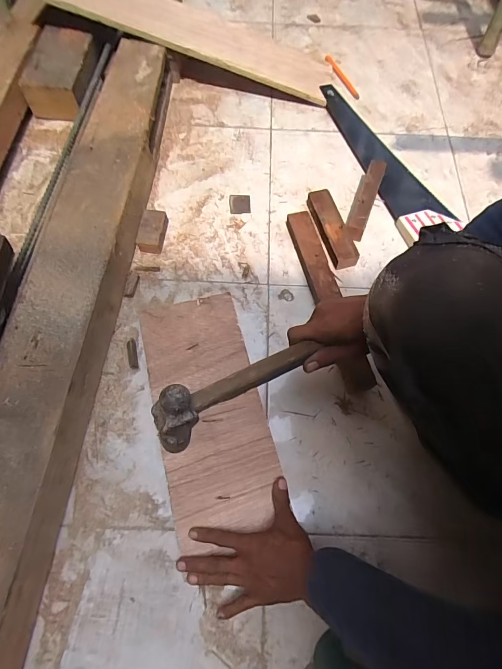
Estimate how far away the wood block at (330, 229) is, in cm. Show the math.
Opposite edges: (315, 191), (349, 267)
Real size ≈ 15.8 cm
Size in the image = √((349 − 315)² + (267 − 191)²) = 83 px
Focal length ≈ 350 px
Depth = focal length × real size ÷ size in the image = 350 × 15.8 ÷ 83 = 66.6 cm
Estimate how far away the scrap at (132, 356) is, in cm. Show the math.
Opposite edges: (130, 338), (134, 370)
Real size ≈ 5.2 cm
Size in the image = √((134 − 130)² + (370 − 338)²) = 32 px
Depth = focal length × real size ÷ size in the image = 350 × 5.2 ÷ 32 = 56.9 cm
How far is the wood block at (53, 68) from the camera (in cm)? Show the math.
Opposite edges: (72, 29), (39, 118)
Real size ≈ 21.2 cm
Size in the image = √((72 − 39)² + (118 − 29)²) = 95 px
Depth = focal length × real size ÷ size in the image = 350 × 21.2 ÷ 95 = 78.1 cm
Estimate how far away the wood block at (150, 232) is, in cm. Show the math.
Opposite edges: (157, 210), (146, 253)
Real size ≈ 8.3 cm
Size in the image = √((157 − 146)² + (253 − 210)²) = 44 px
Depth = focal length × real size ÷ size in the image = 350 × 8.3 ÷ 44 = 66.0 cm
